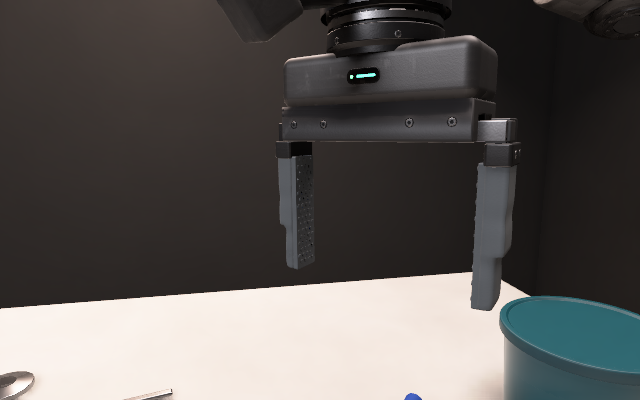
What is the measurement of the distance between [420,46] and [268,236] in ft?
5.022

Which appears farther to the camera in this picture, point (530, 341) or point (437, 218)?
point (437, 218)

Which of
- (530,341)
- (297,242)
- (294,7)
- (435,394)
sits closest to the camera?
(294,7)

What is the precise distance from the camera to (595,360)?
28.5cm

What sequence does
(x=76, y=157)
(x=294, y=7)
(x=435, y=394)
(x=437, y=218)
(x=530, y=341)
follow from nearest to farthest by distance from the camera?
(x=294, y=7)
(x=530, y=341)
(x=435, y=394)
(x=76, y=157)
(x=437, y=218)

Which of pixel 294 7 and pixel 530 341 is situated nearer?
pixel 294 7

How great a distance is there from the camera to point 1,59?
1.406 m

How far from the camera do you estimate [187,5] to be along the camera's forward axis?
1.488 m

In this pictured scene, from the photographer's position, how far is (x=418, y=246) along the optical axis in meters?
1.821

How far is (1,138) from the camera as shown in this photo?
1.445 metres

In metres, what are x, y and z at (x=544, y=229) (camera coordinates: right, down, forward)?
(1.041, 0.137, 1.904)

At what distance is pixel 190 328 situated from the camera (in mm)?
511

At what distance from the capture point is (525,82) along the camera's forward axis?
1.789 m

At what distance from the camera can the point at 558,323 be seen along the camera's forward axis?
0.339 metres

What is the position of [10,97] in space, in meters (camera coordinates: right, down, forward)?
(-1.078, -0.357, 1.430)

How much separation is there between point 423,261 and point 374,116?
1.714 meters

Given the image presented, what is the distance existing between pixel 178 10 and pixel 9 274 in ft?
3.793

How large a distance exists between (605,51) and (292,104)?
1.784 m

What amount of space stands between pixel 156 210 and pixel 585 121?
1740 mm

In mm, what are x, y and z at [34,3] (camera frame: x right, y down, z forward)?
(-972, -669, 1397)

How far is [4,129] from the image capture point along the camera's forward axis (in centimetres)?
144.2

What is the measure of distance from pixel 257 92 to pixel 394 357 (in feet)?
4.334
